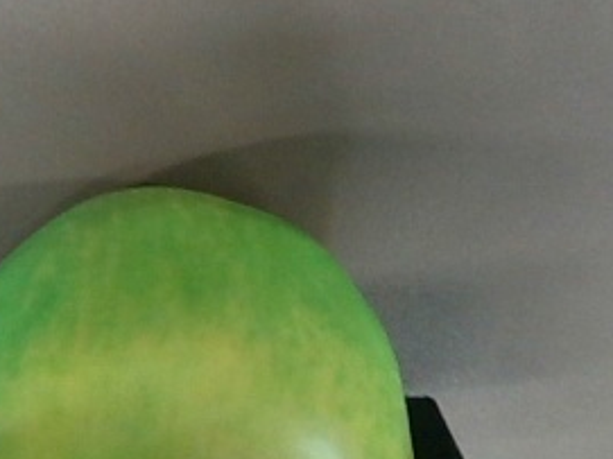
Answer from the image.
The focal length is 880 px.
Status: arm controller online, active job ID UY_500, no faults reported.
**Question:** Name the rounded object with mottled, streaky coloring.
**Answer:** A green and yellow fruit, possibly an apple or mango

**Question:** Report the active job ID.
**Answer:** The active job ID is UY_500.

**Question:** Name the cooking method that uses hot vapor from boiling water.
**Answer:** Steaming

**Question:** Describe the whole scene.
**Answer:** A smooth, rounded green and yellow object, likely a fruit or a toy one, fills the lower left of the view. It is in front of a plain gray surface with soft shadows. A small black piece shows at the bottom edge, probably part of the gripper.

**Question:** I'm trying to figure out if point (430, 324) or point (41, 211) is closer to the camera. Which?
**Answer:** Point (41, 211)

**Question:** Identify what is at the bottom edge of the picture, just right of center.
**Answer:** A small black piece, likely a gripper tip

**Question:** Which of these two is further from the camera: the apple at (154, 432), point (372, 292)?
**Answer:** Point (372, 292)

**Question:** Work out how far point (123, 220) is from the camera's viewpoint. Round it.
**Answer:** 13 centimetres

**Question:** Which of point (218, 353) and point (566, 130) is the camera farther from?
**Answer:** Point (566, 130)

